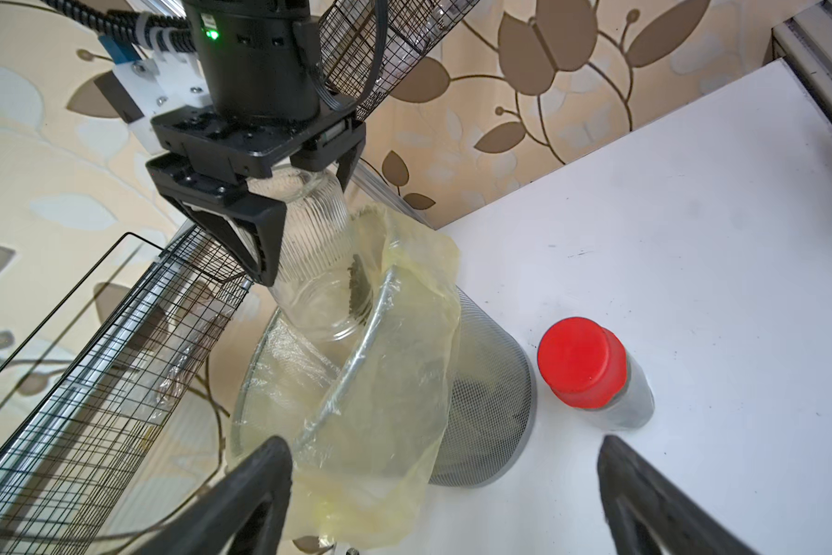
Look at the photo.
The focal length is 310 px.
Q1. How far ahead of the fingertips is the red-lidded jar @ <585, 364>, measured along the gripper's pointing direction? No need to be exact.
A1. 5 inches.

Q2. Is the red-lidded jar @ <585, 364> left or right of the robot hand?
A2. Right.

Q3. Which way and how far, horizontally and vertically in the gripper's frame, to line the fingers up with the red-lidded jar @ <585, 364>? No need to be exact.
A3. 5 inches right, 3 inches down.

